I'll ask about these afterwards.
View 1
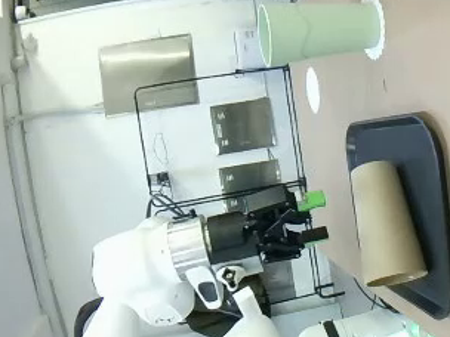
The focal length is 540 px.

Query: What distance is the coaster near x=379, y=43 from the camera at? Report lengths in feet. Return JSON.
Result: {"result_ft": 2.4}
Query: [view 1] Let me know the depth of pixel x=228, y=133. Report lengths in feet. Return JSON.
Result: {"result_ft": 15.0}
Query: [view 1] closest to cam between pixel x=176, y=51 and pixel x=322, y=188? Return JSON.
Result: {"result": "pixel x=322, y=188"}
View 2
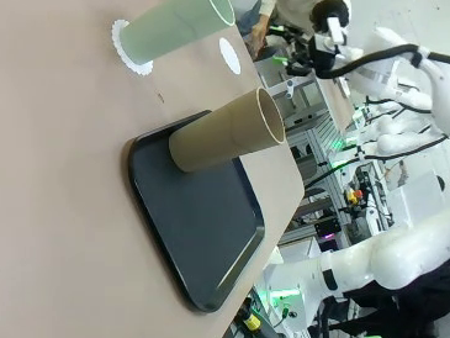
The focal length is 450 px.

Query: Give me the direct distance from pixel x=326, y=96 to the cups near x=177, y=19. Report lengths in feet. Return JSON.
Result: {"result_ft": 6.3}
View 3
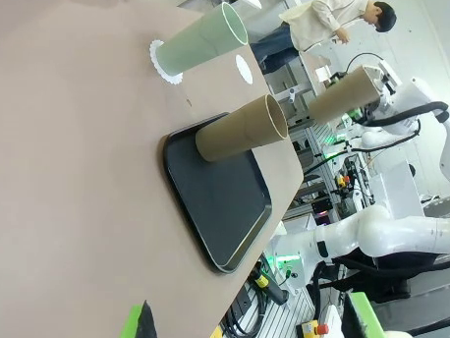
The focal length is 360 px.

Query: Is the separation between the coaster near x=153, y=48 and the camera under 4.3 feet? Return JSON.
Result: {"result": true}
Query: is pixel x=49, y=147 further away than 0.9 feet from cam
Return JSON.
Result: {"result": true}
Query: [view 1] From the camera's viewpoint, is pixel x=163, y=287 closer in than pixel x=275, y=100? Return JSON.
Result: {"result": true}
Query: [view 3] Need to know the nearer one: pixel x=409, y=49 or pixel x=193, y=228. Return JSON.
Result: {"result": "pixel x=193, y=228"}
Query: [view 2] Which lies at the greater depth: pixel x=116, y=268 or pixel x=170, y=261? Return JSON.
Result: {"result": "pixel x=170, y=261"}
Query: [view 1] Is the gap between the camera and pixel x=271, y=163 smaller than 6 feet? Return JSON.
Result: {"result": false}
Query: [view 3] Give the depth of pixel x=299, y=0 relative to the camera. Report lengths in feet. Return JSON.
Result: {"result_ft": 11.6}
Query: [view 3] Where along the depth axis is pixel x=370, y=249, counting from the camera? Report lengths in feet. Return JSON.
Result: {"result_ft": 3.2}
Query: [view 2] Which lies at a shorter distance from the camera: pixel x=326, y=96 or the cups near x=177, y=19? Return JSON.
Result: {"result": "cups near x=177, y=19"}
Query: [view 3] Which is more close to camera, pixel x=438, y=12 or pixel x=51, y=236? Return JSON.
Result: {"result": "pixel x=51, y=236"}
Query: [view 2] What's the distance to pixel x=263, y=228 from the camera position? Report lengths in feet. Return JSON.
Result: {"result_ft": 2.8}
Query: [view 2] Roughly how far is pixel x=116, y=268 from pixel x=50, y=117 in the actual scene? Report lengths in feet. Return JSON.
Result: {"result_ft": 0.6}
